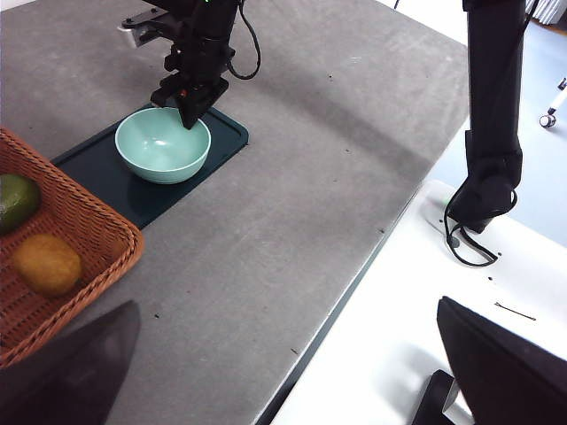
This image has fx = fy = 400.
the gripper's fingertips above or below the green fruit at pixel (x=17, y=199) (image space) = below
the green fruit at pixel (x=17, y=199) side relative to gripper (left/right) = left
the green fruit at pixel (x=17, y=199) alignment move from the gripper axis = left 0.30 meters, then down 0.07 meters
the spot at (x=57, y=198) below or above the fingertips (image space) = above
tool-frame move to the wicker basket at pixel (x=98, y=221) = left 0.21 meters, then down 0.10 meters, then forward 0.31 meters
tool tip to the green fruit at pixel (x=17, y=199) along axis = 0.32 meters
